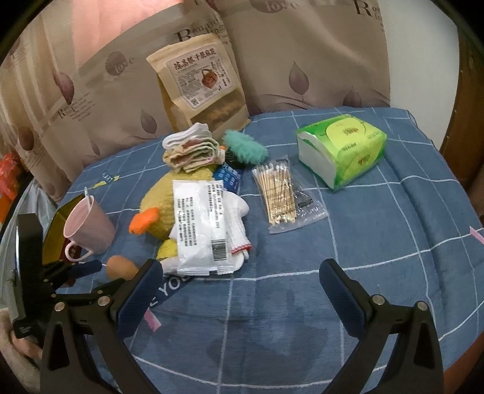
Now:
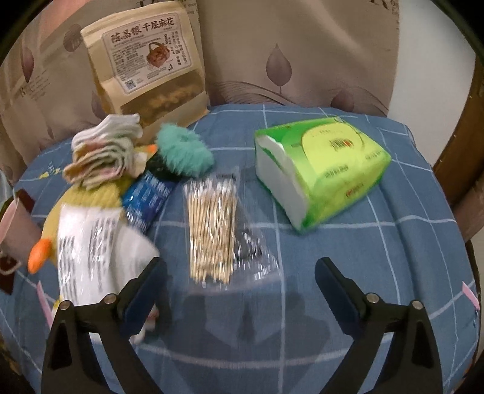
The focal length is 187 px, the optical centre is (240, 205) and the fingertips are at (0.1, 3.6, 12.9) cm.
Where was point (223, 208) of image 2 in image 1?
[284, 178]
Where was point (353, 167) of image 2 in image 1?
[359, 144]
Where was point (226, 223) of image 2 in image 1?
[288, 187]
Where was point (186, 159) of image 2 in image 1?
[251, 152]
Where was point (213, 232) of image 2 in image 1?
[280, 193]
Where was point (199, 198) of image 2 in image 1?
[267, 175]
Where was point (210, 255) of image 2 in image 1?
[281, 207]
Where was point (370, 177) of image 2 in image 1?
[373, 150]
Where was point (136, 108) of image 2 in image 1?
[200, 120]
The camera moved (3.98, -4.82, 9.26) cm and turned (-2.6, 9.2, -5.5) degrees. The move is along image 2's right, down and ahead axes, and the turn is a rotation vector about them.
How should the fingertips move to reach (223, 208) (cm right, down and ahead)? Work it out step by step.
In image 1: (284, 178)
Lens distortion: small
Corrected for the turn = (284, 178) rotated by (2.6, -9.2, 5.5) degrees = (256, 173)
Parallax in y = 173 - 208 = -35 px
Pixels from centre = 173 - 205 = -32 px
Depth = (focal length · move down - pixels from centre · move ahead) / parallax = (187 · (-4.82) - (-32) · 9.26) / (-35) = (-901.34 - (-296.32)) / (-35) = -605.02 / (-35) = 17.3 cm
Right of the camera = (x - centre x) · depth / focal length = (223 - 240) · 17.3 / 187 = -1.6 cm
Down from the camera = (y - centre y) · depth / focal length = (208 - 205) · 17.3 / 187 = 0.3 cm
From the fingertips = (right, down, depth) - fingertips = (-1.6, 0.3, 17.3) - (0.1, 3.6, 12.9) = (-1.7, -3.3, 4.4) cm
Between the fingers? no
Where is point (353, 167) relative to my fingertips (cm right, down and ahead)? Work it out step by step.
In image 1: (359, 144)
Lens distortion: too large to triangulate
Depth by eye ≈ 14.0 cm
Right of the camera ≈ 9.9 cm
Down from the camera ≈ -3.3 cm
From the fingertips = (right, down, depth) - fingertips = (9.9, -3.3, 14.0) - (0.1, 3.6, 12.9) = (9.8, -6.9, 1.1) cm
Between the fingers? no
